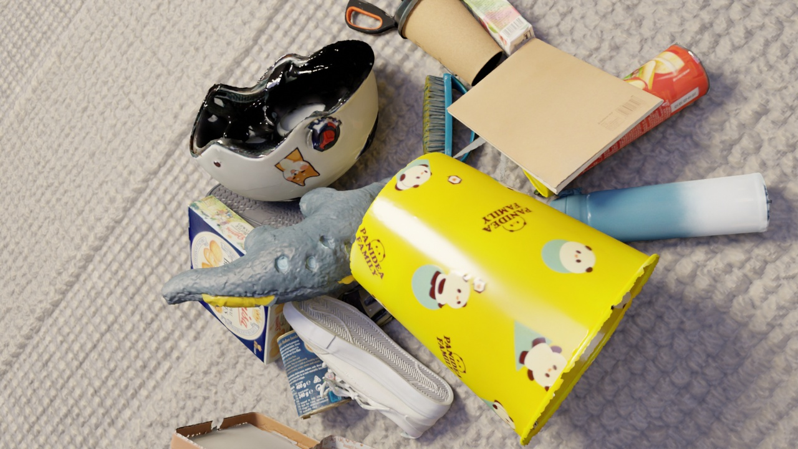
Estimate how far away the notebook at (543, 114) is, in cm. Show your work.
Opposite edges: (449, 111), (662, 100)
Real span across the view ≈ 24.8 cm
Apparent span = √((662 - 449)² + (111 - 100)²) = 213 px
Focal length ≈ 570 px
Distance = focal length · real span / apparent span = 570 · 24.8 / 213 = 66.4 cm
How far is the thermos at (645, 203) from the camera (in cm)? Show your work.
Opposite edges: (550, 205), (764, 182)
Real span across the view ≈ 24.3 cm
Apparent span = √((764 - 550)² + (205 - 182)²) = 215 px
Distance = focal length · real span / apparent span = 570 · 24.3 / 215 = 64.4 cm
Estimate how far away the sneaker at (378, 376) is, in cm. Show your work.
Opposite edges: (285, 303), (432, 425)
Real span across the view ≈ 24.4 cm
Apparent span = √((432 - 285)² + (425 - 303)²) = 191 px
Distance = focal length · real span / apparent span = 570 · 24.4 / 191 = 72.8 cm
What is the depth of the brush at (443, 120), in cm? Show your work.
Opposite edges: (447, 73), (440, 152)
Real span across the view ≈ 10.7 cm
Apparent span = √((447 - 440)² + (152 - 73)²) = 79 px
Distance = focal length · real span / apparent span = 570 · 10.7 / 79 = 77.2 cm
